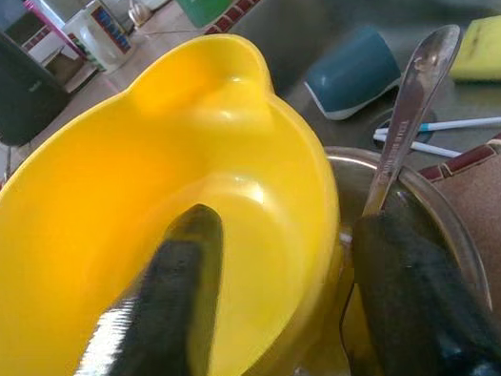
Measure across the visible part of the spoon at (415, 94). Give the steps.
Real size: about 7.3 cm
Opposite edges: (369, 189), (449, 25)
Apparent size = sqrt((449 - 369)^2 + (189 - 25)^2) = 182 px
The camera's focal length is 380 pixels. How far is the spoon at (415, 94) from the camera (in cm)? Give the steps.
Distance from the camera = focal length * real size / apparent size = 380 * 7.3 / 182 = 15.2 cm
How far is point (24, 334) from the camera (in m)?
0.128
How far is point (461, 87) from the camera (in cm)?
40.4
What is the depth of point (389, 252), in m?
0.081
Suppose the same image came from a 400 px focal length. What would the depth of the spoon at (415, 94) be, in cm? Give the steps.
Distance from the camera = focal length * real size / apparent size = 400 * 7.3 / 182 = 16.0 cm
